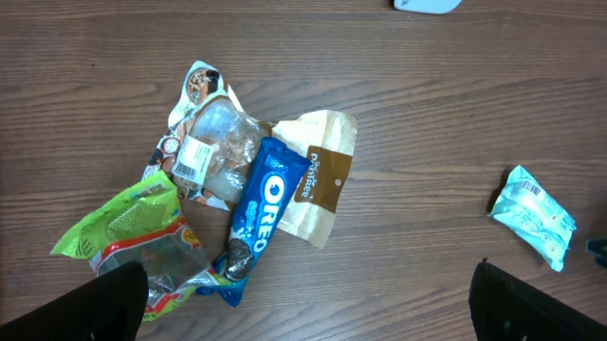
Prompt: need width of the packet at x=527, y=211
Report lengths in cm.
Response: ~6.8 cm

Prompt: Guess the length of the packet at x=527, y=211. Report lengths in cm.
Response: ~11.0 cm

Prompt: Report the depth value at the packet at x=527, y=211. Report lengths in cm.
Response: ~39.9 cm

